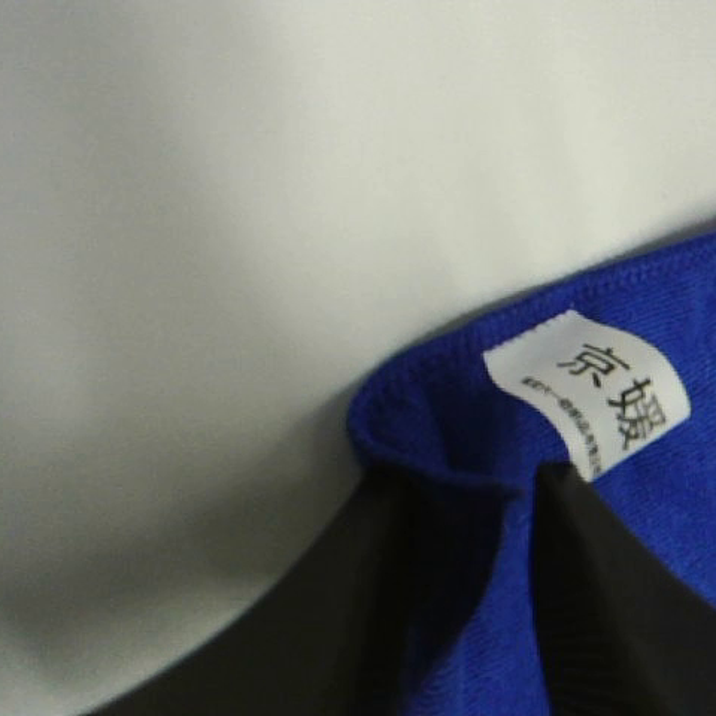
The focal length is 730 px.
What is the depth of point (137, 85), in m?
0.10
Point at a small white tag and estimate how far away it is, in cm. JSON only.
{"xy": [595, 396], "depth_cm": 12.8}
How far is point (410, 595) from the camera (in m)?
0.12
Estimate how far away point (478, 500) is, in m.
0.11
